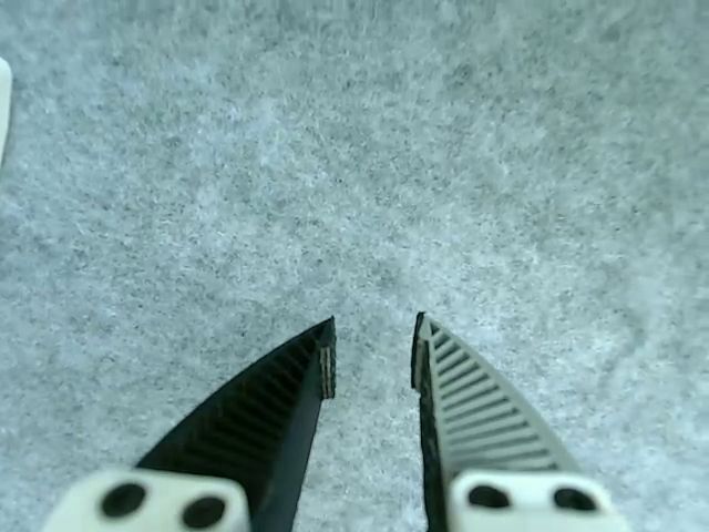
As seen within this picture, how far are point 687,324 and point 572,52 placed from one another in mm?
91

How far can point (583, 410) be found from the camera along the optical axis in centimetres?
16.6

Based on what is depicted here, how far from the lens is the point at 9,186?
136 mm

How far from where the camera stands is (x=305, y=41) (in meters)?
0.122

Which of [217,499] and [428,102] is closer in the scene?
[217,499]

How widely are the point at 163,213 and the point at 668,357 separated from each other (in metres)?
0.159

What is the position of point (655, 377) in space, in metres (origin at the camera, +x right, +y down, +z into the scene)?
(0.097, 0.035, 0.161)

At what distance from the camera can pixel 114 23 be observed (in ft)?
0.396

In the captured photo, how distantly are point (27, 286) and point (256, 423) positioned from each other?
9.7cm

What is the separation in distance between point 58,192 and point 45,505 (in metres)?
0.121

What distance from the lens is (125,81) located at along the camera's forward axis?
0.412ft

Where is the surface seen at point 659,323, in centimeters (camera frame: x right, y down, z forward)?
(9.3, 1.7, 15.4)

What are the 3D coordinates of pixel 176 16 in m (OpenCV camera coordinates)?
(-0.042, -0.060, 0.120)

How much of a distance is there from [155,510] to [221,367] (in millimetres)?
88

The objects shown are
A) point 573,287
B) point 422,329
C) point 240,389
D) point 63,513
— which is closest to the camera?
point 63,513

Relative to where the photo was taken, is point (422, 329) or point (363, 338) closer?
point (422, 329)

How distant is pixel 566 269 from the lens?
146mm

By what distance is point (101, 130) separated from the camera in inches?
5.12

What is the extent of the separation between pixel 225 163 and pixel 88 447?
0.112 m

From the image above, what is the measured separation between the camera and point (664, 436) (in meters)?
0.171

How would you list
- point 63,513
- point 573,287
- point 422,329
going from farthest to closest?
point 573,287
point 422,329
point 63,513

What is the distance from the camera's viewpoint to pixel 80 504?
0.231 ft

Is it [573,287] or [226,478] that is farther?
[573,287]
